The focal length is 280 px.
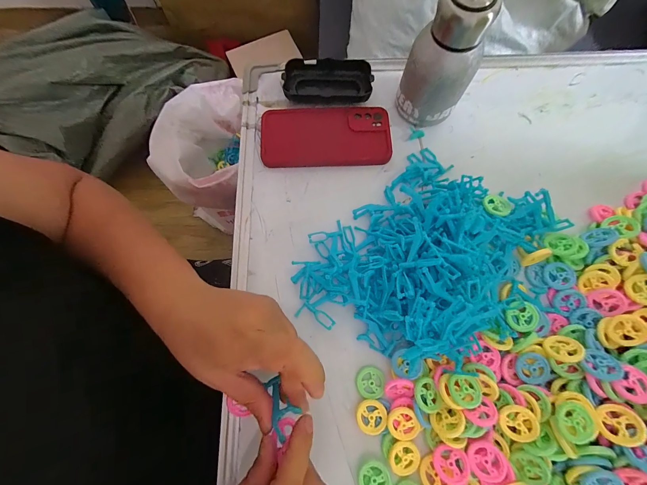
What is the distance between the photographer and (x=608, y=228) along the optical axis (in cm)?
30.0

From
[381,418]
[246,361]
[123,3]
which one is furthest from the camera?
[123,3]

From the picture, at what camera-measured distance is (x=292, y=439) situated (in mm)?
197

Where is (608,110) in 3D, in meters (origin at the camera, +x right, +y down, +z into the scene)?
(0.371, -0.172, 0.360)

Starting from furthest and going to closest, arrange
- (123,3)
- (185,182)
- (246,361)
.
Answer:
(123,3) > (185,182) > (246,361)

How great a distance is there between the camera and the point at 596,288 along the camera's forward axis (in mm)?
289

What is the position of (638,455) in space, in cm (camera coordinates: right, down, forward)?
(24.5, 16.6, 21.5)

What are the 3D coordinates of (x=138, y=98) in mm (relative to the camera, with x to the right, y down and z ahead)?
(-518, -401, 768)

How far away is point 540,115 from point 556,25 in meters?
0.332

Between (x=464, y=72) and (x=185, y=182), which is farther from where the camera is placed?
(x=185, y=182)

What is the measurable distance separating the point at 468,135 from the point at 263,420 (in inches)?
15.22

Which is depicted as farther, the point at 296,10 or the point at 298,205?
the point at 296,10

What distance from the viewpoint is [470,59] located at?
269 mm

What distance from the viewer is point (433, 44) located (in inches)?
10.66

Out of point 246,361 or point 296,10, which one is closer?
point 246,361

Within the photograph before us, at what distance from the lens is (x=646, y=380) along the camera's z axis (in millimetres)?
238

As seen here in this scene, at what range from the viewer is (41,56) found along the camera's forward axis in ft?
2.629

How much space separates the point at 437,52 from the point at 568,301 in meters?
0.289

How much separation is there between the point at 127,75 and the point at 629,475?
1.242m

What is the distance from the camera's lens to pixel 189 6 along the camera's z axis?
0.891m

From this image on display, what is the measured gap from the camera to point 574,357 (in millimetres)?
252

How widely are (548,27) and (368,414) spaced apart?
0.739 m

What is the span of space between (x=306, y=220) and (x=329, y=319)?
0.117 m
